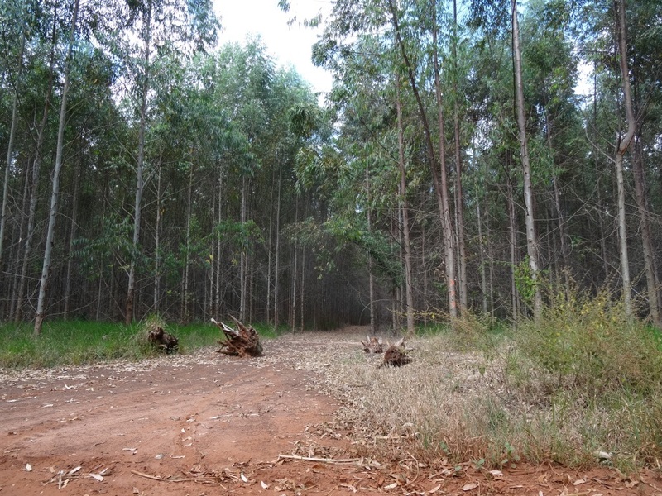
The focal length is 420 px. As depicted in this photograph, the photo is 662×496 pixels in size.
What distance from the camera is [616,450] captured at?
105 inches

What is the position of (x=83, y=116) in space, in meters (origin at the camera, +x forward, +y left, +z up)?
(11.94, 7.04, 3.74)

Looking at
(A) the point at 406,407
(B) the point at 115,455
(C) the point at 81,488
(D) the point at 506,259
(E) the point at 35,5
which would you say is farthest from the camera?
(D) the point at 506,259

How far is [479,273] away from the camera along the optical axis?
1513 centimetres

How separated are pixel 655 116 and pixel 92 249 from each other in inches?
668

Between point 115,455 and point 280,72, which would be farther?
point 280,72

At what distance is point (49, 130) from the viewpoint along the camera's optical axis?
1226cm

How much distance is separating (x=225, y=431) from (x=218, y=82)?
14.6 meters

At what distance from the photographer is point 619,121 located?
9.45 meters

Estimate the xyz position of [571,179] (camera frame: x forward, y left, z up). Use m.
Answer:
(15.88, -9.11, 2.59)

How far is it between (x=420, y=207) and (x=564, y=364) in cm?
1052

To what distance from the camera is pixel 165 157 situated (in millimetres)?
13328

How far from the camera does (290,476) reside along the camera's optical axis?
8.42 ft

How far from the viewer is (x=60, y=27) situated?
9.48 metres

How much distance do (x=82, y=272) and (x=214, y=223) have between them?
14.2 feet

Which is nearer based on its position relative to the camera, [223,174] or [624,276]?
[624,276]

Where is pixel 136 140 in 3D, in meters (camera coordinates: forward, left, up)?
(13.09, 6.09, 3.37)

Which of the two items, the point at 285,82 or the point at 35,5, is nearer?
the point at 35,5

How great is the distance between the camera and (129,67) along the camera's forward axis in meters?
10.9

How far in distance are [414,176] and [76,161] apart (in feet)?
38.7

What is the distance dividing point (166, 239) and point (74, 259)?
3.60m

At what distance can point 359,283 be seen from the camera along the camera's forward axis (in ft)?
78.6

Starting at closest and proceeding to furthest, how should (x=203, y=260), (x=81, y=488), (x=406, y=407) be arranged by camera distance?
(x=81, y=488)
(x=406, y=407)
(x=203, y=260)
